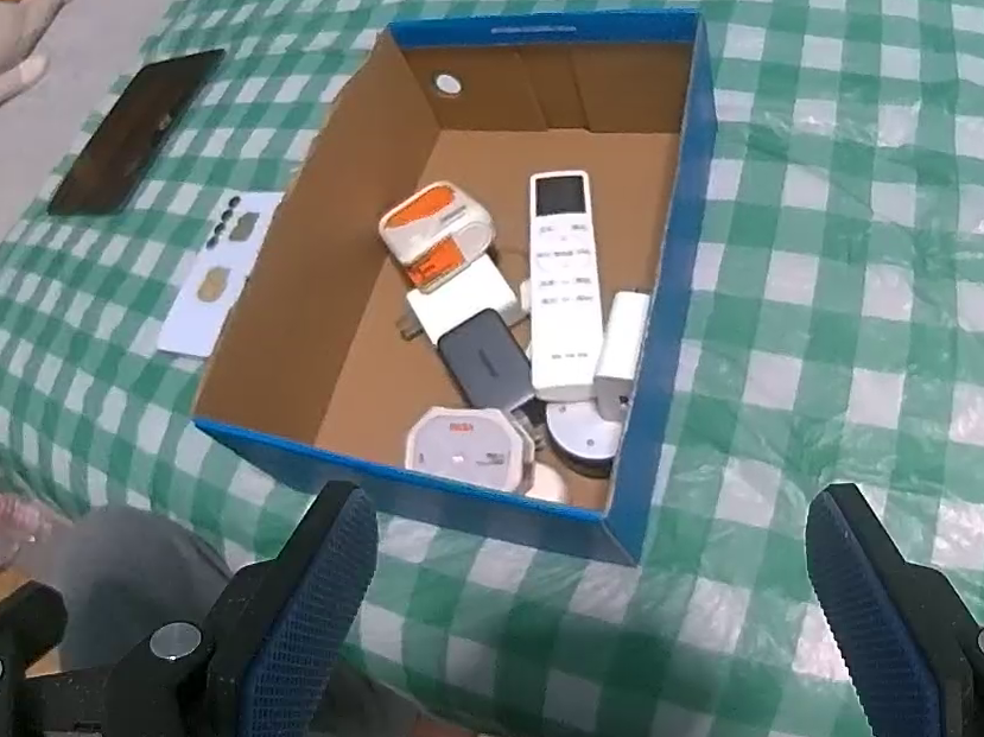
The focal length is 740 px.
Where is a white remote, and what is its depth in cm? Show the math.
Location: (565, 281)
Edge pixels: (527, 290), (599, 283)
Size in pixels = √((599 − 527)² + (290 − 283)²) = 72 px
Actual size ≈ 4.2 cm
Distance from the camera = focal length × actual size / size in pixels = 740 × 4.2 / 72 = 43.2 cm
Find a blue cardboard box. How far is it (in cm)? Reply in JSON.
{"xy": [411, 483], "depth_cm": 30.7}
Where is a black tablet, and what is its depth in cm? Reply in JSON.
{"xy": [138, 133], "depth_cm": 68.9}
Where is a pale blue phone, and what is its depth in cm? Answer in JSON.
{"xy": [215, 281], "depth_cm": 53.5}
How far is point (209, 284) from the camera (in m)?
0.535
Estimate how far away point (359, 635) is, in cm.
39.2
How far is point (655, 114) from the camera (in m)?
0.495
